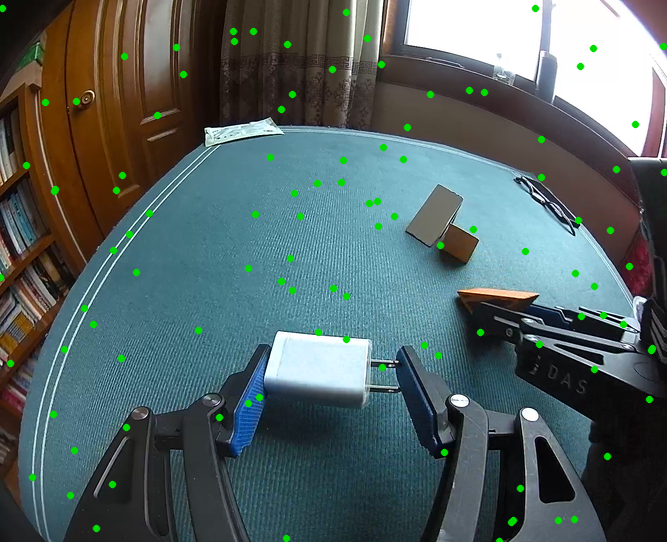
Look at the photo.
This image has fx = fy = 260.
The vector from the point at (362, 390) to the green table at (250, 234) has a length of 6.3 in.
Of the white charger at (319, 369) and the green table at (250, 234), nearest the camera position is the white charger.
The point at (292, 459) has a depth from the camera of 3.9 in.
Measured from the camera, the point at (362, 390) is 3.7 in away.
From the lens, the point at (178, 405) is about 4.2 in away.
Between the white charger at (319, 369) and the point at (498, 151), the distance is 33.0 in.
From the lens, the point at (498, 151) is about 23.4 in away.
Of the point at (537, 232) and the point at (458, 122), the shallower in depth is the point at (537, 232).
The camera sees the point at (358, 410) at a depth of 4.7 in.
